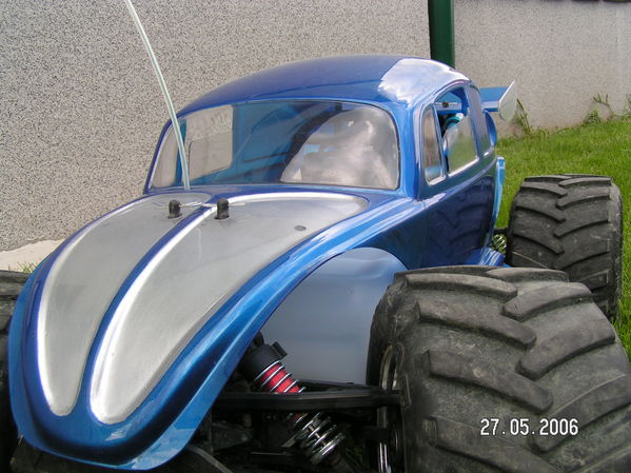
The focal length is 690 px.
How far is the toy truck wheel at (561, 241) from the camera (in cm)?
81.9
